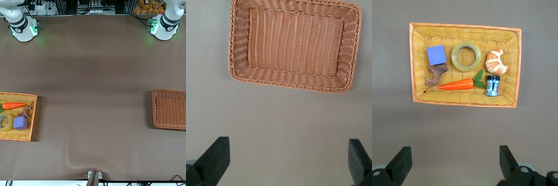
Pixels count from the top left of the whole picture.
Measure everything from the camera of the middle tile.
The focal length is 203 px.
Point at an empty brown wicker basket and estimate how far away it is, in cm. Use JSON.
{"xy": [290, 82], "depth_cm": 56.9}
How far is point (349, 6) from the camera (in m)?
0.524
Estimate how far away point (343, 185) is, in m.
0.685
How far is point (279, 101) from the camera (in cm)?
63.5
